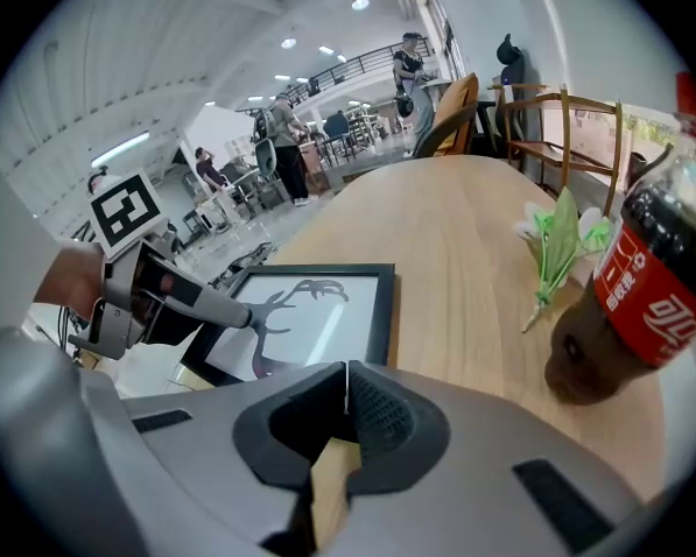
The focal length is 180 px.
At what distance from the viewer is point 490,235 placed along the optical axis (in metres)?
0.178

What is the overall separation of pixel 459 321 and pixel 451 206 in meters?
0.213

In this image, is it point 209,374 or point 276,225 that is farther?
point 276,225

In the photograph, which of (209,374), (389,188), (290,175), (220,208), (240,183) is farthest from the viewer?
(220,208)

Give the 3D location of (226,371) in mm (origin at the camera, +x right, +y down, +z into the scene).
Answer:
(-108, 84, 130)

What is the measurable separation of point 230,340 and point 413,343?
166 millimetres

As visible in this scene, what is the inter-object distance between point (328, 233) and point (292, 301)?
187 mm

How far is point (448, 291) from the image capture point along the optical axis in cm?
14.8

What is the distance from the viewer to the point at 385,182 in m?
0.462

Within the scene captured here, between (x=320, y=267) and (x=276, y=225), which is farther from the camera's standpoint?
(x=276, y=225)

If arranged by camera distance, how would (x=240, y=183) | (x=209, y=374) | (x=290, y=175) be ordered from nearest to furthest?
(x=209, y=374) → (x=290, y=175) → (x=240, y=183)

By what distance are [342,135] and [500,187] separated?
9.554 feet

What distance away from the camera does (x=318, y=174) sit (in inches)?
97.17

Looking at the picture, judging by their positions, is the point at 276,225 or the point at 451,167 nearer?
the point at 451,167

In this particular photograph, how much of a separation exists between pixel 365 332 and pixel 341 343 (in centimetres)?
2.0

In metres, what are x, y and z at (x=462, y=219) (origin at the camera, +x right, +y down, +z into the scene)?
(0.163, -0.083, 0.220)

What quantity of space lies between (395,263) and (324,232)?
177 mm

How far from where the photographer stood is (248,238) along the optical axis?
2261mm

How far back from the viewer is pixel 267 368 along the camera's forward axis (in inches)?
5.03

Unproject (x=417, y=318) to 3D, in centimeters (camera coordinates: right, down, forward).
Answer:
(5.8, 3.4, 14.1)

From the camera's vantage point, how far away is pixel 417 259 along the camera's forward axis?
192 mm

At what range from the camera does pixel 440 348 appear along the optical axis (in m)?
0.117

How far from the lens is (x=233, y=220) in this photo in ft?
10.994
